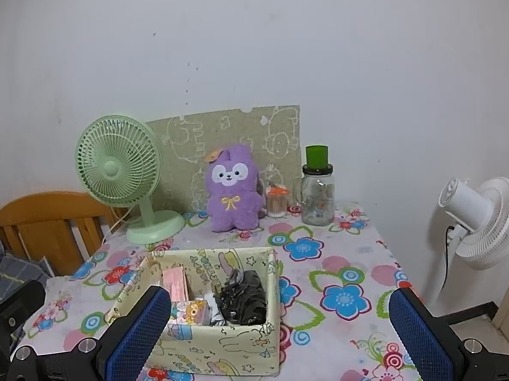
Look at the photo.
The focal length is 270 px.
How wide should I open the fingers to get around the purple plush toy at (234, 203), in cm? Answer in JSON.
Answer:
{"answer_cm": 12}
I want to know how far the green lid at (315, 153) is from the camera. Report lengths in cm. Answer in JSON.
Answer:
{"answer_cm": 58}
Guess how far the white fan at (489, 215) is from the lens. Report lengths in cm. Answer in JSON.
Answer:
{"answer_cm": 57}
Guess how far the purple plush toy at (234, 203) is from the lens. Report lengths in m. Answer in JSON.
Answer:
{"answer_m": 0.62}
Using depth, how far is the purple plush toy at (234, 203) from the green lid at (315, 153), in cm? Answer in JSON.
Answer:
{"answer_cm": 22}
